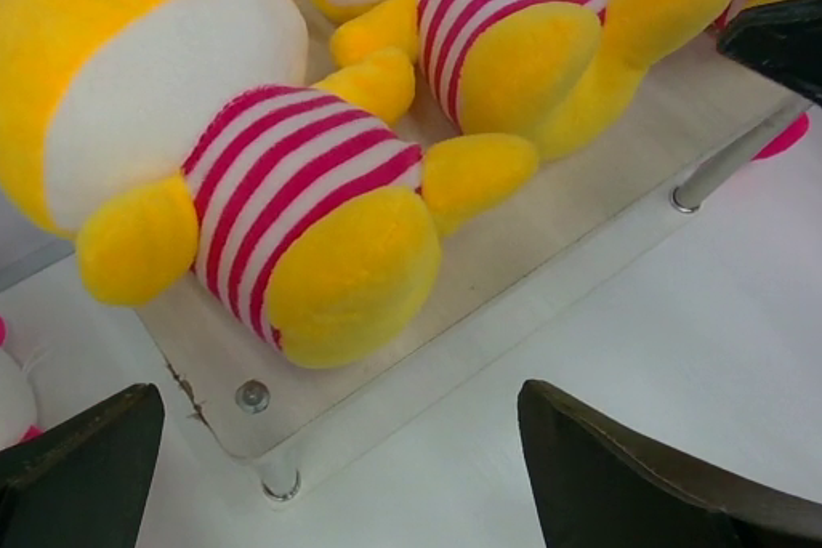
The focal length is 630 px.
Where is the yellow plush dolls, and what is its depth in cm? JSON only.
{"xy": [294, 189], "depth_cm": 17.5}
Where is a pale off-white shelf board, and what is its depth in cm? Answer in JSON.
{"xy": [518, 269], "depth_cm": 24.9}
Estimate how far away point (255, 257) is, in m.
0.176
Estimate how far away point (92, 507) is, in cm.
10.9
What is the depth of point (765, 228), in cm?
66.6
